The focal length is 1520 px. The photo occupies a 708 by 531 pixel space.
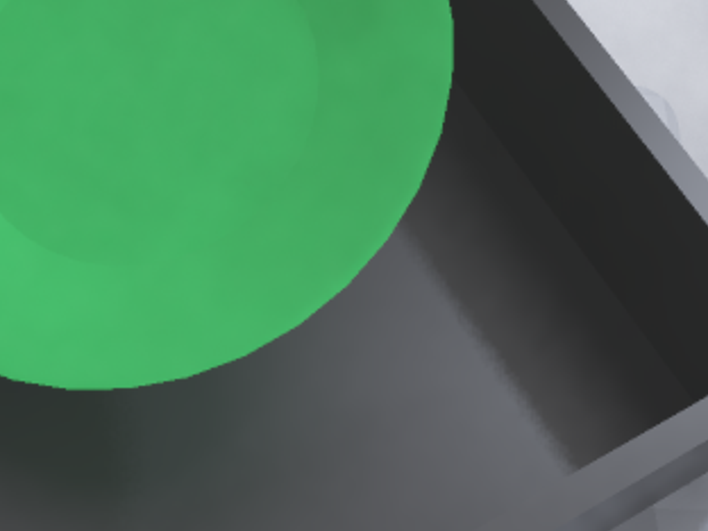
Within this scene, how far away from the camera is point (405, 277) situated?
579 mm

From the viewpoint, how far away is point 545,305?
0.585 m

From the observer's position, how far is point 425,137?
0.469m

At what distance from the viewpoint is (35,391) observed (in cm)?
52.7

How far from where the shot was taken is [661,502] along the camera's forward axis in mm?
556

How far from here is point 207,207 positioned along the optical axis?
49.4 cm

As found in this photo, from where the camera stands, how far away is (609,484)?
47.1cm
